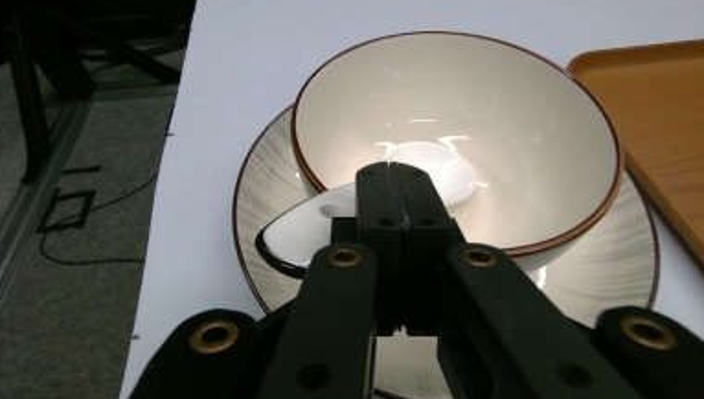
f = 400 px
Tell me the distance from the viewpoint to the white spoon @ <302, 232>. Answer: About 10.3 centimetres
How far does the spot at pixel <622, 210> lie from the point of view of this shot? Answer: About 17.1 centimetres
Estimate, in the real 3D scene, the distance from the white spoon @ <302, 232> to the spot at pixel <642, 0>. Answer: About 39.1 centimetres
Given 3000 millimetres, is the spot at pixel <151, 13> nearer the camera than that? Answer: Yes
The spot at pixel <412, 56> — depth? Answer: About 17.5 centimetres
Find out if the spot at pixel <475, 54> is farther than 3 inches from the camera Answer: Yes
